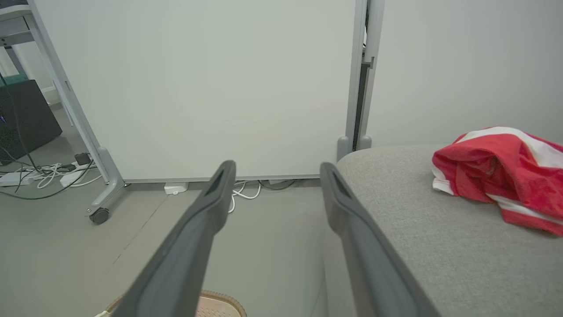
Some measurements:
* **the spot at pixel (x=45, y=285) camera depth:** 24 inches
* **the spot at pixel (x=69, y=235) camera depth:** 31 inches
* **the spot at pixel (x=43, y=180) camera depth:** 44 inches
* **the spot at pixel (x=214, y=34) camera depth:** 24 inches
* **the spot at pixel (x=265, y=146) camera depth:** 32 inches
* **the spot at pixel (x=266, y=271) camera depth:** 24 inches
